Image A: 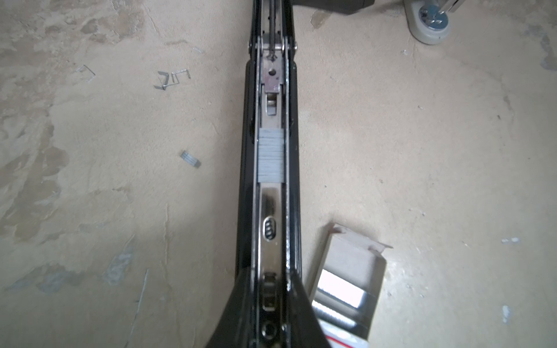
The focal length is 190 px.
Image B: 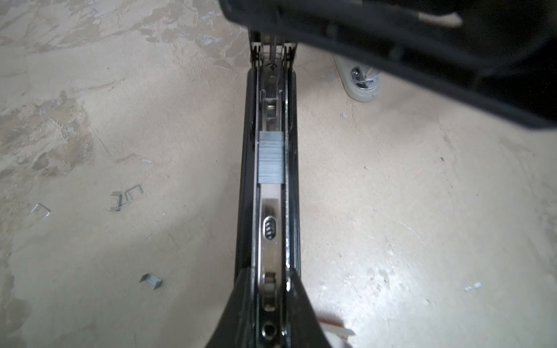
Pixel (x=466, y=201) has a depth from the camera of 18 cm.
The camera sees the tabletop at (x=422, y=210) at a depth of 17 cm.
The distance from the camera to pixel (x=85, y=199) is 16 cm.
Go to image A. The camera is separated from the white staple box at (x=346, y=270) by 13 cm.
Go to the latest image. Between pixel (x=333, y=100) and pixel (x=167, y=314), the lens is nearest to pixel (x=167, y=314).
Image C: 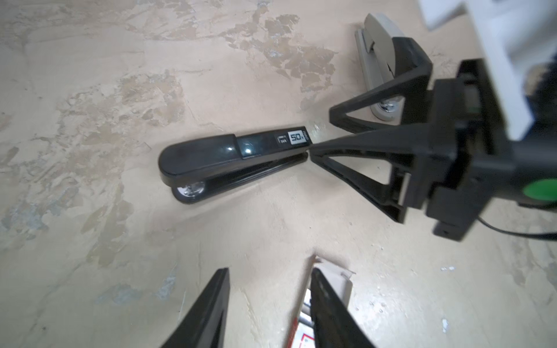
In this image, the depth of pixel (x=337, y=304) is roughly 7 cm.
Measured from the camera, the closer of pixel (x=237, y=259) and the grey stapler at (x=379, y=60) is pixel (x=237, y=259).
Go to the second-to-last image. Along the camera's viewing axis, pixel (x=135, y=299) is 14 cm out.
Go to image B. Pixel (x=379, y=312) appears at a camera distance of 15 cm.
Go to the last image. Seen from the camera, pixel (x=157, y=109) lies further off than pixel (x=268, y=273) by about 5 cm.
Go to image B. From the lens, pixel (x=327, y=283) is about 15 cm away.
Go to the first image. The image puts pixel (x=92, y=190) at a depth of 13 cm.
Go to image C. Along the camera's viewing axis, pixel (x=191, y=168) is 15 cm out.
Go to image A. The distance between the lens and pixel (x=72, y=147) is 14 cm.
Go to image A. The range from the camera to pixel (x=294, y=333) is 6 cm.
